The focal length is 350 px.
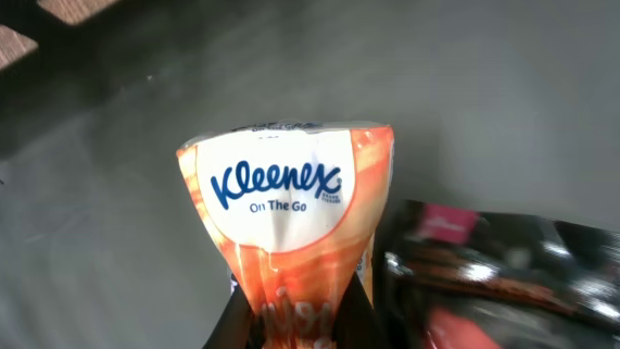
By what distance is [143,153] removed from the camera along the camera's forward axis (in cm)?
11.7

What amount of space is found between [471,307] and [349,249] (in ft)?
0.190

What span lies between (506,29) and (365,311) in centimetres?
9.8

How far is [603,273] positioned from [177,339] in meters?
0.134

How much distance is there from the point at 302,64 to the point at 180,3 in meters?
0.044

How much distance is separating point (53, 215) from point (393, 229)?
0.381 ft

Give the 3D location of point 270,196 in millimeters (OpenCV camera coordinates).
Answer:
(-8, 4, 70)

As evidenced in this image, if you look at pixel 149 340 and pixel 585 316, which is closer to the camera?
pixel 585 316

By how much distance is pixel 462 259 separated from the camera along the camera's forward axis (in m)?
0.105

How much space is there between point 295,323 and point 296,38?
0.279 ft

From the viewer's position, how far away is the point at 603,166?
0.113 meters

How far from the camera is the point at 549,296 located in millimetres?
102

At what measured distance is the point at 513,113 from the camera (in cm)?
11.3

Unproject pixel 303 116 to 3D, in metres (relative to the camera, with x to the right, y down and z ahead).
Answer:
(-0.002, -0.019, 0.115)

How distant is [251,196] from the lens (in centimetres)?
7.1

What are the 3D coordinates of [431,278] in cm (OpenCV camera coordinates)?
(3.6, 3.1, 10.6)

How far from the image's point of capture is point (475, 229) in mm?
105

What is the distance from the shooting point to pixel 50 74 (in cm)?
11.5

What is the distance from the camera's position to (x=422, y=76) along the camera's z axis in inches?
4.44
